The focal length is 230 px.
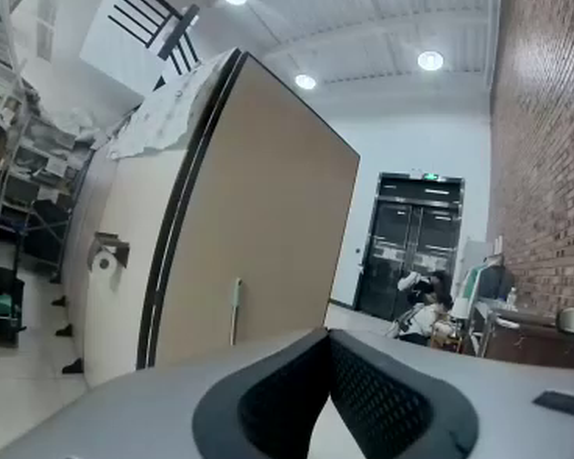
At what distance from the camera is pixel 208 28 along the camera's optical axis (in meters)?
4.351

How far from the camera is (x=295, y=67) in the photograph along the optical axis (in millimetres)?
5594

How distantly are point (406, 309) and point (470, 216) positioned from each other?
7.075 ft

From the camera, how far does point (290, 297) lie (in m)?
1.090

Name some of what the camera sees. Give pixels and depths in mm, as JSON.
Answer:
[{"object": "mop handle", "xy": [234, 313], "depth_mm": 860}]

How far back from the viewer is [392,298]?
13.836 feet

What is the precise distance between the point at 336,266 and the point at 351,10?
5.162m

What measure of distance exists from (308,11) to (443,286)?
606.8 cm

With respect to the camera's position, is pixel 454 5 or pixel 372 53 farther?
pixel 372 53

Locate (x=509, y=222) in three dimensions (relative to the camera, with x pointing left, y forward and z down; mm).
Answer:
(-2655, 2082, -29)

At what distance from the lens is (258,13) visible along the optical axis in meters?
4.187

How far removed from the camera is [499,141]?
2.635m

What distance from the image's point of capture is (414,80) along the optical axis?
434.8cm

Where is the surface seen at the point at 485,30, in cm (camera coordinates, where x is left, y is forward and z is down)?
(-345.4, 242.1, -361.3)

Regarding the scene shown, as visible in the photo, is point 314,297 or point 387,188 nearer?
point 314,297

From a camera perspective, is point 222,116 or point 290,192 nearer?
point 222,116

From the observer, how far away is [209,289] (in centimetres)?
81.1

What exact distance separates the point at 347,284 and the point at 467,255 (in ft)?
8.081
